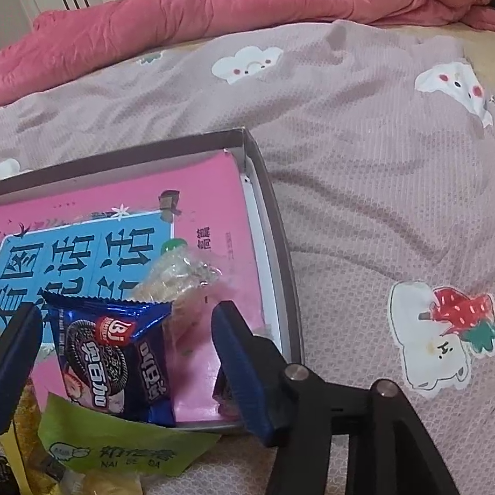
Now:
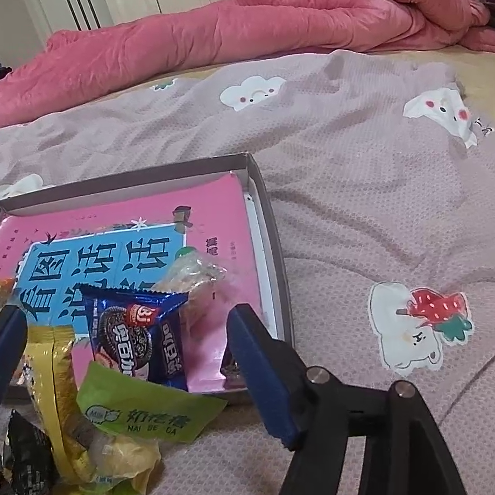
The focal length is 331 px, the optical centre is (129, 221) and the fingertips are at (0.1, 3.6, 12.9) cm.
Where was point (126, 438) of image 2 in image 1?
[99, 476]
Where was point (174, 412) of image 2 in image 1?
[155, 447]
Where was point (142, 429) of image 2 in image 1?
[119, 463]
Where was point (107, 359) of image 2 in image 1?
[77, 381]
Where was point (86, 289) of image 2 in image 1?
[50, 297]
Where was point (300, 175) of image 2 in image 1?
[305, 154]
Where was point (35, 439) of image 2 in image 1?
out of view
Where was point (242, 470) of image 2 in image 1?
out of view
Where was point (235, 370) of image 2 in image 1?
[230, 399]
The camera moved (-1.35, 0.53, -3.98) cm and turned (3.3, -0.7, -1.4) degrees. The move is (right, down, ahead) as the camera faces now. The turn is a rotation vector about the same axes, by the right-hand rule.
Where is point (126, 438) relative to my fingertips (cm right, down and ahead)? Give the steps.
In image 1: (99, 476)
Lens distortion: too large to triangulate
Depth by eye ≈ 15.0 cm
Right of the camera ≈ -0.1 cm
Down from the camera ≈ 11.7 cm
Offset = (right, down, depth) - fingertips = (-0.1, 11.7, 15.0) - (0.1, 3.6, 12.9) = (-0.2, 8.1, 2.1) cm
Is that point where the fingertips would close? no
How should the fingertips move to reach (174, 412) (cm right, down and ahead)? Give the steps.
In image 1: (155, 447)
Lens distortion: too large to triangulate
Depth by eye ≈ 15.7 cm
Right of the camera ≈ 2.4 cm
Down from the camera ≈ 10.4 cm
Offset = (right, down, depth) - fingertips = (2.4, 10.4, 15.7) - (0.1, 3.6, 12.9) = (2.3, 6.8, 2.8) cm
Is that point where the fingertips would close? no
